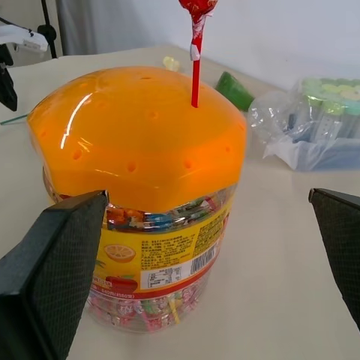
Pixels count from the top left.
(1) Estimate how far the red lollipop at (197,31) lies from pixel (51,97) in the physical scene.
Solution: 3.6 in
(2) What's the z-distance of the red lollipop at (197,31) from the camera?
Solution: 5.0 in
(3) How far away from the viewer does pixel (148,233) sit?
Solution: 6.1 in
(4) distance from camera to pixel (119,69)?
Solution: 6.9 in
